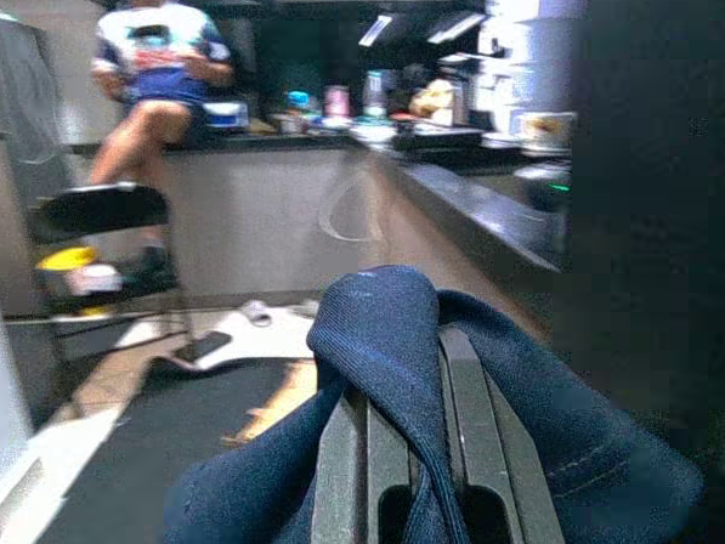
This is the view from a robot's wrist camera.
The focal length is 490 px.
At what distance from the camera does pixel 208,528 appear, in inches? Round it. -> 4 inches.
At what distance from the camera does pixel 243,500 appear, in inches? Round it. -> 4 inches.
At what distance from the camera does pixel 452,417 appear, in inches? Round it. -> 3 inches.
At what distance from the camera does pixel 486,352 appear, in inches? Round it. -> 4 inches.
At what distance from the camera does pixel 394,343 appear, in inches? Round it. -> 3 inches.
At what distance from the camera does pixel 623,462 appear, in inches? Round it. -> 4 inches.
